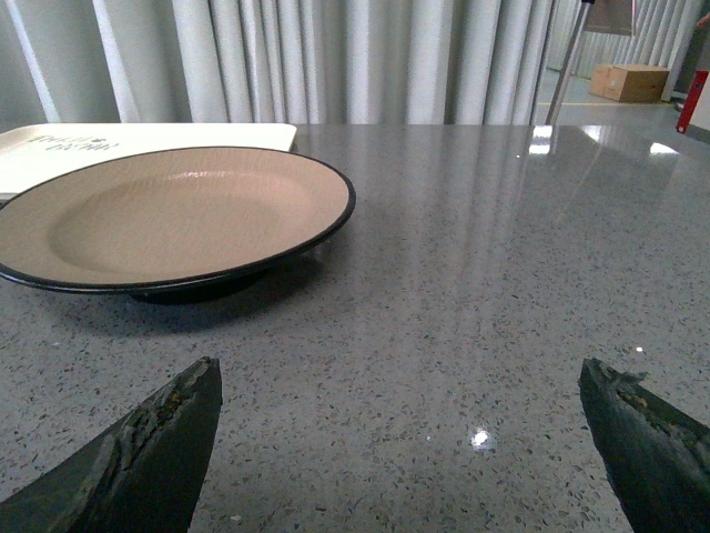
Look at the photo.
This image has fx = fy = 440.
(1) Which of these two is further from the camera: the spot at (78, 193), the spot at (446, 78)?
Solution: the spot at (446, 78)
(2) The spot at (498, 400) or the spot at (584, 513): which one is farther away from the camera?
Solution: the spot at (498, 400)
(3) how far is the spot at (446, 78) from the spot at (648, 240) in real life
Answer in millimetres.
Solution: about 444 millimeters
(4) Work out how far the spot at (648, 240) is from the camera's viewpoint. Answer in millimetres.
Solution: about 351 millimeters
(5) Can you tell how far the spot at (26, 84) is from the camera, in millimetres?
Solution: about 666 millimeters
(6) Can you tell how far the spot at (205, 84) is from the camera, in millimetres?
Solution: about 649 millimeters
(7) Compute the norm of the vector from the spot at (498, 400) to the spot at (205, 84). Answer in millimetres.
Solution: about 626 millimeters
(8) Distance, the spot at (26, 84) to the spot at (78, 193), in millimetres?
Solution: about 515 millimeters
